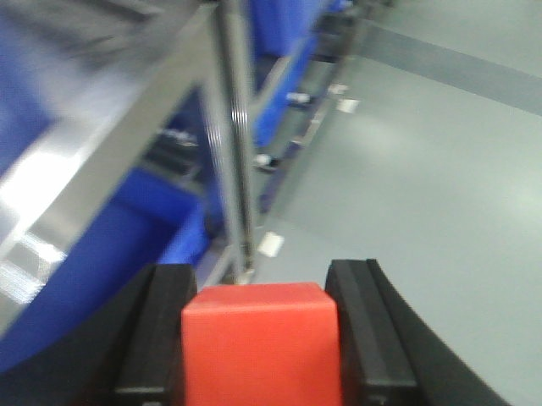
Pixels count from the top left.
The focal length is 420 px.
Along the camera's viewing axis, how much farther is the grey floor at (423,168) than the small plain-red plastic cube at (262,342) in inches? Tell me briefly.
Close to 49.0 in.
